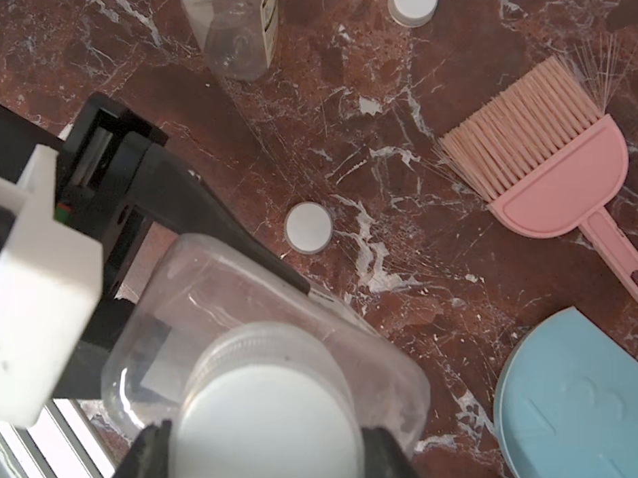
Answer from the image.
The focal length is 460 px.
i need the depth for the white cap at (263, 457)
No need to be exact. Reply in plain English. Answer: Seen from the camera, the white cap at (263, 457) lies at a depth of 9 centimetres.
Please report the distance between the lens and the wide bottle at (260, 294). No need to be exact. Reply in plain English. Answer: The camera is separated from the wide bottle at (260, 294) by 13 centimetres.
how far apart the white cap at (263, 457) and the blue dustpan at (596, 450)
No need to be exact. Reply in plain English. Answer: The distance from the white cap at (263, 457) to the blue dustpan at (596, 450) is 40 centimetres.
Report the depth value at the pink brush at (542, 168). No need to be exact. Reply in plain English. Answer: The camera's distance to the pink brush at (542, 168) comes out to 40 centimetres.
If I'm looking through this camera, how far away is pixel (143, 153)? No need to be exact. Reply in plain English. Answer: The camera's distance to pixel (143, 153) comes out to 15 centimetres.
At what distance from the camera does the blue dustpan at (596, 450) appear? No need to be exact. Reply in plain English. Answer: Relative to the camera, the blue dustpan at (596, 450) sits at a depth of 40 centimetres.
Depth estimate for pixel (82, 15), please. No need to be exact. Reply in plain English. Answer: The image puts pixel (82, 15) at a depth of 38 centimetres.
